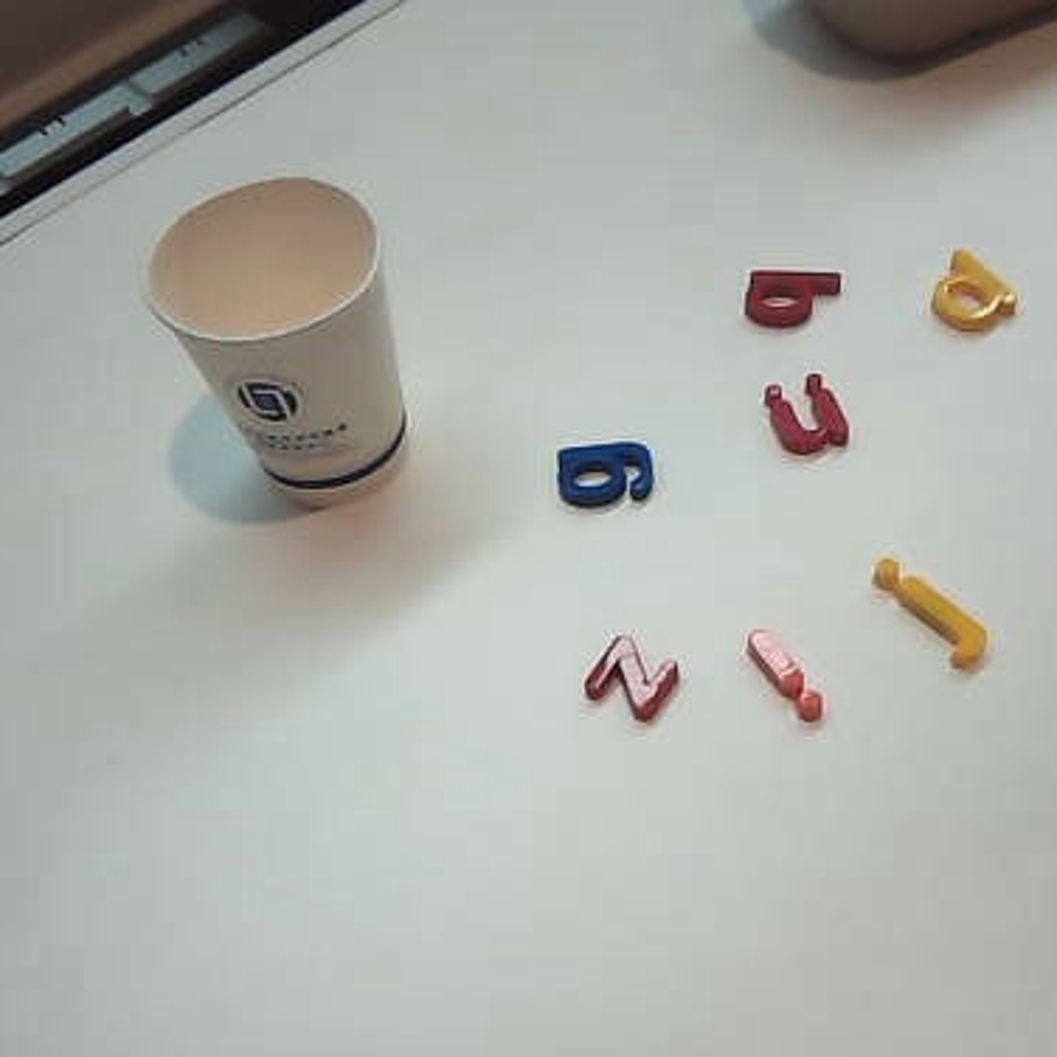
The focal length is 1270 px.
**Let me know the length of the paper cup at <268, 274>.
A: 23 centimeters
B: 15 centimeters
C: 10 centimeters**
C

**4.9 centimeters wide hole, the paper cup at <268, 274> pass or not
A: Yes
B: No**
B

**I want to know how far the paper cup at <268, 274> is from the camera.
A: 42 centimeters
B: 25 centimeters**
A

